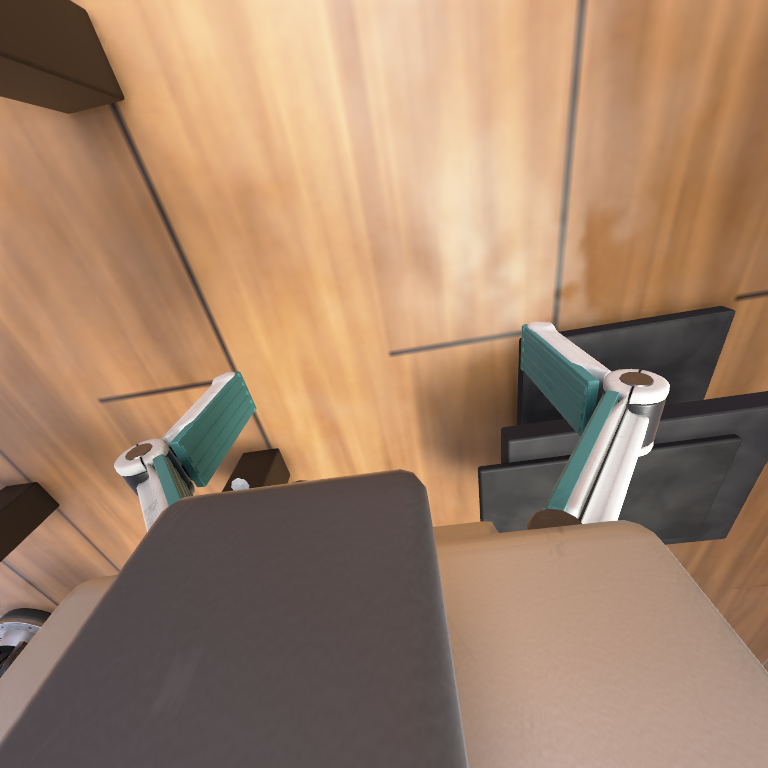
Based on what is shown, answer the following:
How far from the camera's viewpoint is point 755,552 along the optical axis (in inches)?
16.73

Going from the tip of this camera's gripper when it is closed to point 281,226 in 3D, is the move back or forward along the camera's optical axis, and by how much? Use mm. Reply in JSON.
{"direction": "forward", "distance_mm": 63}

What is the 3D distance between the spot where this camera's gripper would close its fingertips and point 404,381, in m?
0.129

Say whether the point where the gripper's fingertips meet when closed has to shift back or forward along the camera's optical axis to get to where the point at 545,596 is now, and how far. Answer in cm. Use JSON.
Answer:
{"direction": "back", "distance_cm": 13.1}

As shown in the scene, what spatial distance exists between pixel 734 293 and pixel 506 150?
218mm

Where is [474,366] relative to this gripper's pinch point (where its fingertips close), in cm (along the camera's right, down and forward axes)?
(8.3, -0.8, 11.9)

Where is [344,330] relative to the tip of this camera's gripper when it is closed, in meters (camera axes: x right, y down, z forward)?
(-0.031, -0.037, 0.103)

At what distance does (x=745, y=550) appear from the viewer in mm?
423

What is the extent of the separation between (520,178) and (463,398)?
176mm

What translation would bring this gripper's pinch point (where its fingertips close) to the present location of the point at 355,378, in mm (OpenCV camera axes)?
(-24, 3, 126)

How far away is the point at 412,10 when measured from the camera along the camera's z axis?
0.597 feet

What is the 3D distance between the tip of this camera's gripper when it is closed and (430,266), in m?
0.118

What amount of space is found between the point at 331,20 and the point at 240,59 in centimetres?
5.7

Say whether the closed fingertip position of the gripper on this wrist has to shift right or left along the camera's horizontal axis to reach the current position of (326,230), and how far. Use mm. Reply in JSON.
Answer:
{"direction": "left", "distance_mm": 39}

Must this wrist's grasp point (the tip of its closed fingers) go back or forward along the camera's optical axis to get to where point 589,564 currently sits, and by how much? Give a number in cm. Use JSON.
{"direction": "back", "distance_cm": 12.8}

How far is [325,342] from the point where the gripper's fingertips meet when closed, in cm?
12.1

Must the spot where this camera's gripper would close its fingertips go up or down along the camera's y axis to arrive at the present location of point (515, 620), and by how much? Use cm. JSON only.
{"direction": "down", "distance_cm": 3.7}

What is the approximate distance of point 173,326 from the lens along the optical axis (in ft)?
0.899

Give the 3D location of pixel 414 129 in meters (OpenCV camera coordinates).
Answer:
(0.019, -0.161, 0.208)

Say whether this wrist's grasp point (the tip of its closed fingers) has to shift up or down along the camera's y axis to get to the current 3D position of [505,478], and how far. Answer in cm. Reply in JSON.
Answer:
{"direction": "down", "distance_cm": 7.0}
